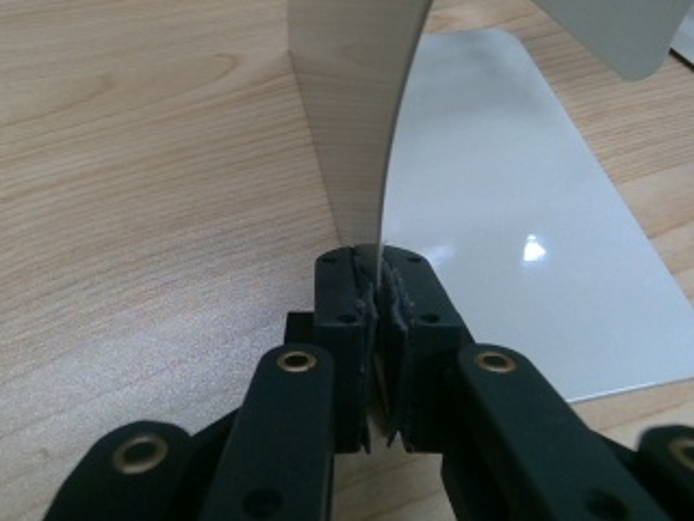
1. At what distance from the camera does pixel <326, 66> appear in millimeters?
107 mm.
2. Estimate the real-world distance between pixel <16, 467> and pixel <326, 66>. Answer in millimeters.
107 mm.
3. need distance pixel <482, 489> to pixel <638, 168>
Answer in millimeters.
127 mm.
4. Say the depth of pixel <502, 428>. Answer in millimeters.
57 mm.
